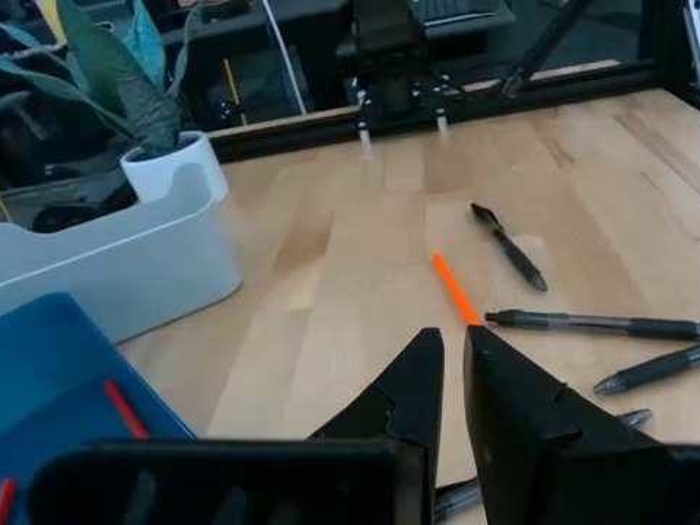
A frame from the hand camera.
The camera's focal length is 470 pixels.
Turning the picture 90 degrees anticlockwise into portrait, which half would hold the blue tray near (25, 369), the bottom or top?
bottom
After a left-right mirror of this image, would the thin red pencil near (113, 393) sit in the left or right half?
right
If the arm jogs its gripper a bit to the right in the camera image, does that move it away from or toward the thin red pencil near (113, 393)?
away from
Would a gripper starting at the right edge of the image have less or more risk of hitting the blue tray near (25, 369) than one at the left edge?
less
